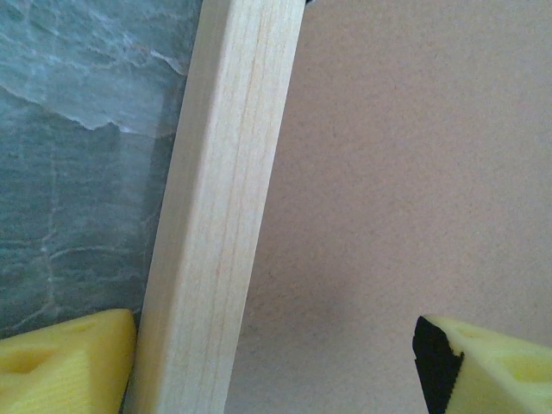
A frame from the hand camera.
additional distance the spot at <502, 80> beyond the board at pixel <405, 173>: 1.2 in.
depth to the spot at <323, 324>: 5.2 in.
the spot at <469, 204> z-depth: 6.9 in.
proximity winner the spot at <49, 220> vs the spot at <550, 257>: The spot at <49, 220>.
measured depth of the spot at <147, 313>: 3.5 in.
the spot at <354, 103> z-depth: 5.0 in.
